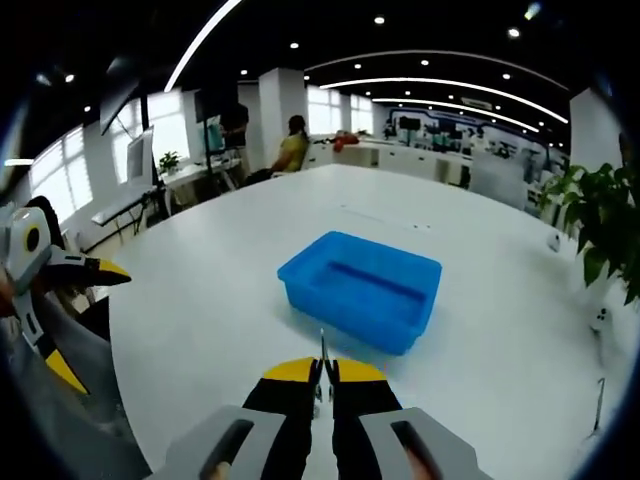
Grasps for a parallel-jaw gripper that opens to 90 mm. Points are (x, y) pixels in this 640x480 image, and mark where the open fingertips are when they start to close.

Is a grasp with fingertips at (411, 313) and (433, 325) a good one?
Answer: Yes

